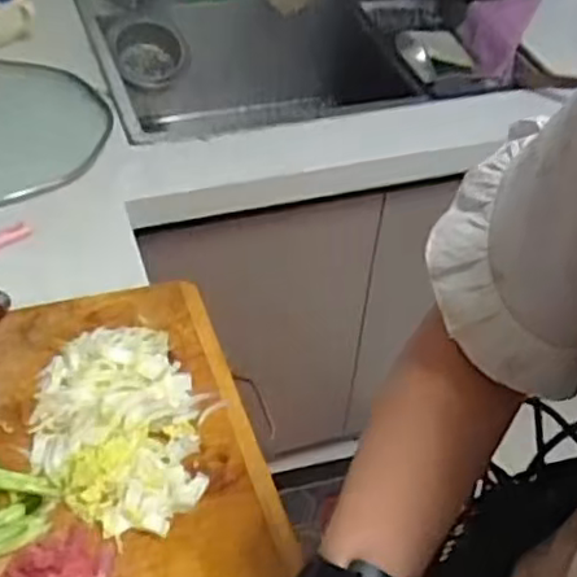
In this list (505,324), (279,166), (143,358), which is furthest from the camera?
(279,166)

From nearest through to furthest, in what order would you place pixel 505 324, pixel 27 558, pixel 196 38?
pixel 505 324 < pixel 27 558 < pixel 196 38

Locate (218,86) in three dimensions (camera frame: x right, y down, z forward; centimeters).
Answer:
(-11.6, -33.6, 136.4)

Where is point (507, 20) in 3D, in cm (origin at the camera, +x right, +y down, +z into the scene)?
(37.2, -45.0, 136.2)

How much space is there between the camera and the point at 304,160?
1.036m

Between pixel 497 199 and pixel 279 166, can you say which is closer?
pixel 497 199

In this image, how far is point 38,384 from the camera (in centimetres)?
73.8

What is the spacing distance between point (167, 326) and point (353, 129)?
42.3 centimetres

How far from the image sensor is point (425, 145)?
1075 millimetres

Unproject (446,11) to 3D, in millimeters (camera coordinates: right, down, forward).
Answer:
(273, -474, 1391)

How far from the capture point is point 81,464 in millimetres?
655

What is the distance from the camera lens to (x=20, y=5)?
3.597 feet

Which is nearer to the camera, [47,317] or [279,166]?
[47,317]

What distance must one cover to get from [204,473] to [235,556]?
3.34 inches

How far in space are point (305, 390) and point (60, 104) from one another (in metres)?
0.720

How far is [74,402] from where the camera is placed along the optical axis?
70.2cm

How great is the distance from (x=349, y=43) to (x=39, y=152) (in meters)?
0.575

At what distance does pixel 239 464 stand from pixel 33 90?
62.2 cm

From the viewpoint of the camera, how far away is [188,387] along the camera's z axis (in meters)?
0.747

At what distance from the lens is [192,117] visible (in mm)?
1393

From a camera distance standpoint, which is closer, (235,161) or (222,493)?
(222,493)

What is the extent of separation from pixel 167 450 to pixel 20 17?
27.43 inches

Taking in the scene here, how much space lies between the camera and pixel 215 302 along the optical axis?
4.315ft
